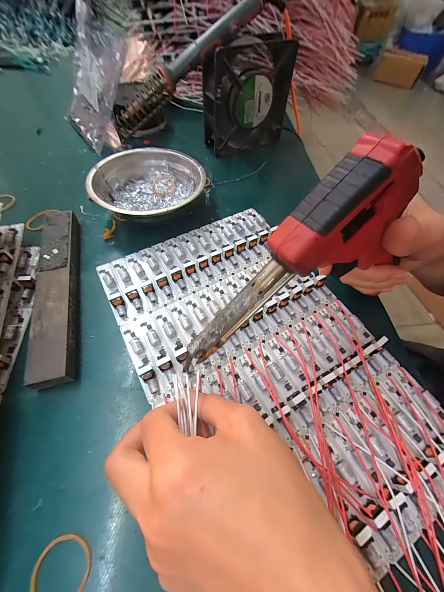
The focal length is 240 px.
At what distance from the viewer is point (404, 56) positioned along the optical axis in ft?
5.493

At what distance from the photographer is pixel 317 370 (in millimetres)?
201

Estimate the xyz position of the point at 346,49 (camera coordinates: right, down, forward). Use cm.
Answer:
(21.6, -42.8, 41.8)

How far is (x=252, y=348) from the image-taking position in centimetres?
20.9

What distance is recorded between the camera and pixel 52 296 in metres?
0.211

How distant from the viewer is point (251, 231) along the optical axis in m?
0.281

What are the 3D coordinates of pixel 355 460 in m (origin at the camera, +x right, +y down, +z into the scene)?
(0.093, 0.115, 0.169)

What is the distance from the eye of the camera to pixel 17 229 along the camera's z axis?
255 mm

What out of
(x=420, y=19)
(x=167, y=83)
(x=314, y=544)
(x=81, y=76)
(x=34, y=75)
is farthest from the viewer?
(x=420, y=19)

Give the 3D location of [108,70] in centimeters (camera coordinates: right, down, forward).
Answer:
(-16.4, -32.8, 34.9)

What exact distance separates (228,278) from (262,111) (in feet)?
0.879

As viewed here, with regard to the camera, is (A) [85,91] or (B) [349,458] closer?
(B) [349,458]

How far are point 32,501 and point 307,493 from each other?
17.0cm

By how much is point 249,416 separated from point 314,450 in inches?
3.08

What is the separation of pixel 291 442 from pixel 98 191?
1.007 ft

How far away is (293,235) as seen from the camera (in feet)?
0.445

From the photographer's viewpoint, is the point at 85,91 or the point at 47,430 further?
the point at 85,91

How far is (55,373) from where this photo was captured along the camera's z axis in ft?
0.578

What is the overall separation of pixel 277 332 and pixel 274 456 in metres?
0.116

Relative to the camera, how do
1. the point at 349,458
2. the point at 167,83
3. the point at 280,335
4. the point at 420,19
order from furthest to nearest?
the point at 420,19 → the point at 167,83 → the point at 280,335 → the point at 349,458

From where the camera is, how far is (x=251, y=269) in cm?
25.3

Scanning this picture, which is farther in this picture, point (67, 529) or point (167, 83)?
point (167, 83)

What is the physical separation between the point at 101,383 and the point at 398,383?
241mm
